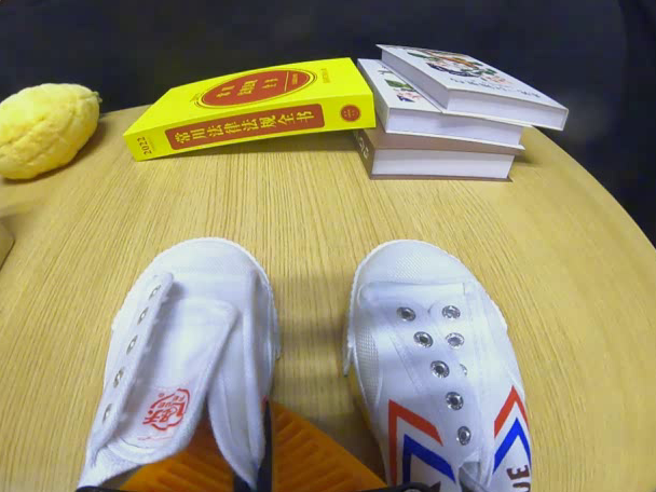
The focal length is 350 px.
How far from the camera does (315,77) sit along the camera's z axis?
36.1 cm

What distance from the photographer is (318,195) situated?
0.982ft

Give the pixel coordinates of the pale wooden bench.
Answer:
(586, 291)

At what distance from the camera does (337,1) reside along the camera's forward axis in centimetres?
45.5

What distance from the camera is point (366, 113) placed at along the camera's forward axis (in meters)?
0.314

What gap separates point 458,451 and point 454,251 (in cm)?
17.2

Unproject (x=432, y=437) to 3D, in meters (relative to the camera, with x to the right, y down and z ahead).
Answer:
(0.044, 0.080, 0.111)

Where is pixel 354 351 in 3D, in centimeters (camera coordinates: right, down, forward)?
(1.3, 5.3, 15.3)

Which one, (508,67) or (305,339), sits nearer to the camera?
(305,339)

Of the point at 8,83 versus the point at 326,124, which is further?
the point at 8,83

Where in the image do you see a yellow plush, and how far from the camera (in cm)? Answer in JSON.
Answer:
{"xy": [38, 130], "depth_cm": 28.1}

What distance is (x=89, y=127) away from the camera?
0.350 metres

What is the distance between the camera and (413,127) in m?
0.311

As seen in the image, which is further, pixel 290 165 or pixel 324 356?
pixel 290 165

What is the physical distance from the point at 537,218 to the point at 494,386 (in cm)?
22.4

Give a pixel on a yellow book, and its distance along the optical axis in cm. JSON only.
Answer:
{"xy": [251, 108], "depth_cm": 31.1}

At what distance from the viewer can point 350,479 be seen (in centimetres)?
8.5

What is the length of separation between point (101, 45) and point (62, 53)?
0.099m

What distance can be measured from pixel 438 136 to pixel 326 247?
17.3 cm

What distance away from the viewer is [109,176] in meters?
0.328
